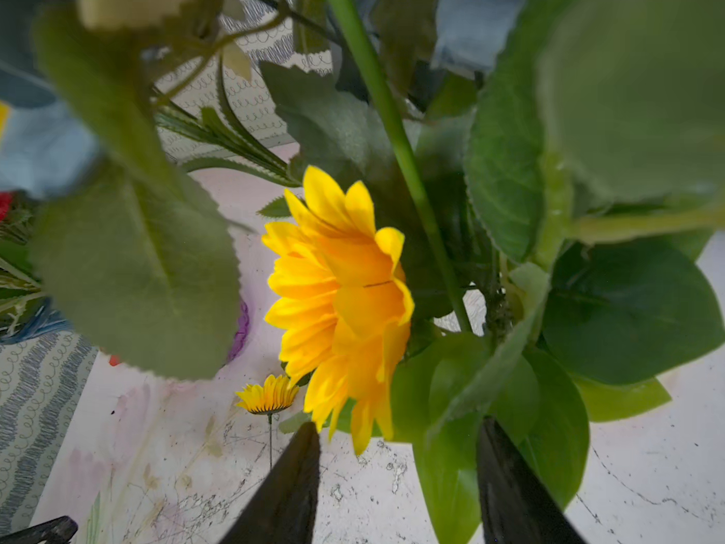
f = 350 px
> I need the distance from the fingertips to the small sunflower at (268, 399).
(A) 33.2 cm
(B) 75.6 cm
(C) 50.1 cm
A
